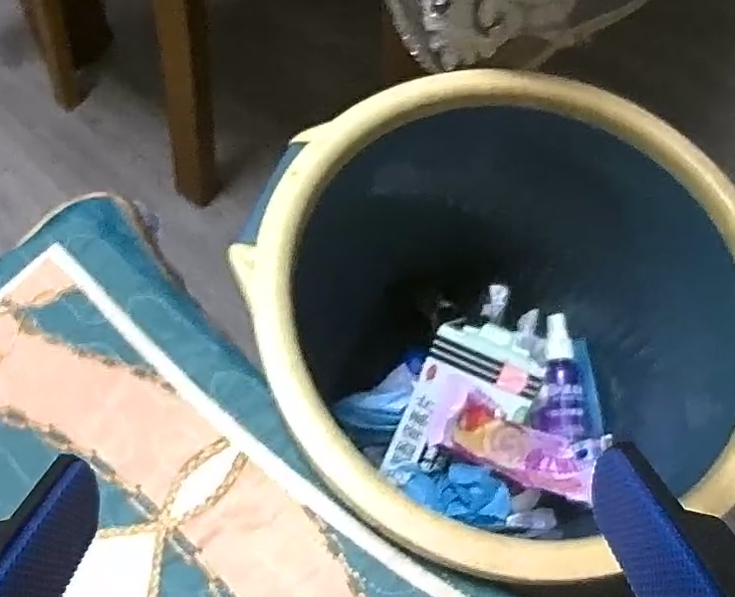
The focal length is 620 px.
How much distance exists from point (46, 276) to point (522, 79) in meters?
0.285

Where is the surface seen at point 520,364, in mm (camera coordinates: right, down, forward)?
(92, 40, 361)

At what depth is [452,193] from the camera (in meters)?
0.375

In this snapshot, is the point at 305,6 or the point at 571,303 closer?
the point at 571,303

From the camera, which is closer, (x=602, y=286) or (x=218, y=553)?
(x=218, y=553)

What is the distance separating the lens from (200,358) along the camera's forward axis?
28.2cm

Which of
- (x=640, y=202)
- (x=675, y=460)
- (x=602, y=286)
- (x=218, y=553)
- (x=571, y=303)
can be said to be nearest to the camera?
(x=218, y=553)

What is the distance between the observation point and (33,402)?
0.270 metres

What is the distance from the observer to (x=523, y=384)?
36.0 centimetres

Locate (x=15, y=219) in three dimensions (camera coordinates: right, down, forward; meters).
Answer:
(-0.421, -0.094, 0.651)

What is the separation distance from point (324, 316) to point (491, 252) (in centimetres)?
14.9

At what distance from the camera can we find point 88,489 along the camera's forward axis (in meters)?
0.098

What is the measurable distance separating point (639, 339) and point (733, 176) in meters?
0.437

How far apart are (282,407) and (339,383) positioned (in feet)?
0.667

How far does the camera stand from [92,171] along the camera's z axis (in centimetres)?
68.9

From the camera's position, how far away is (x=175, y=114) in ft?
1.874

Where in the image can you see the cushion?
[107,526]

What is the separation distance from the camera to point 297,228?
0.273 meters
